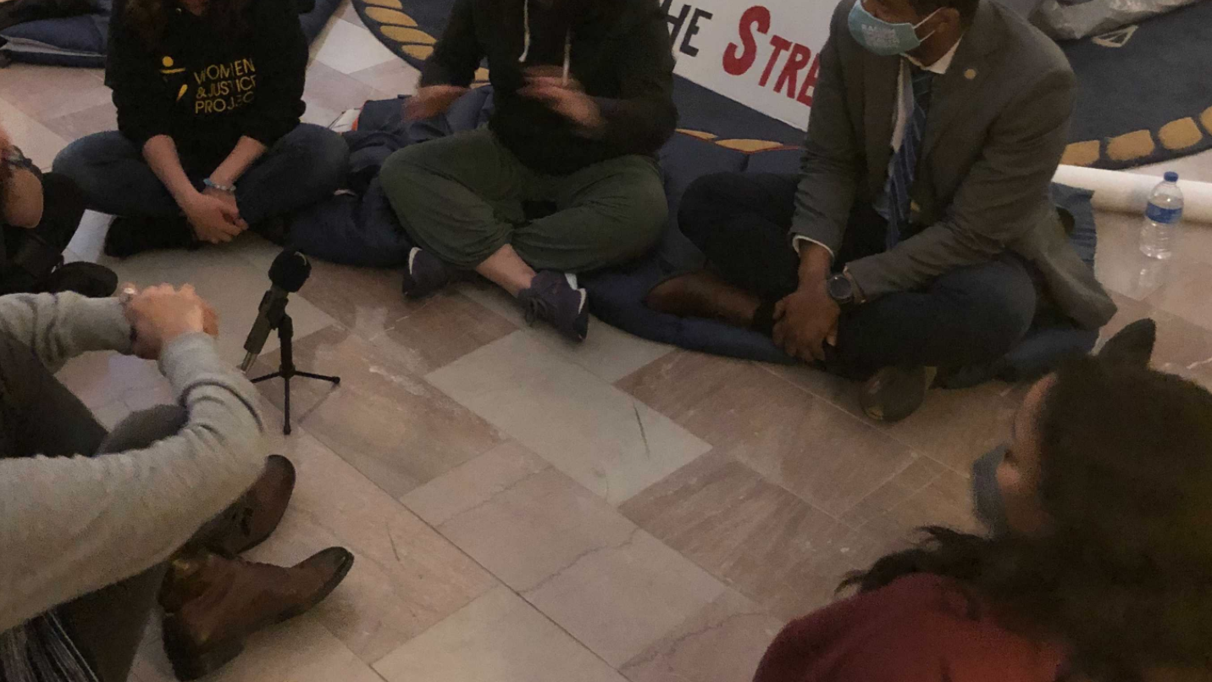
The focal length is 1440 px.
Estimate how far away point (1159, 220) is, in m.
3.19
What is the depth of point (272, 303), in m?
2.31
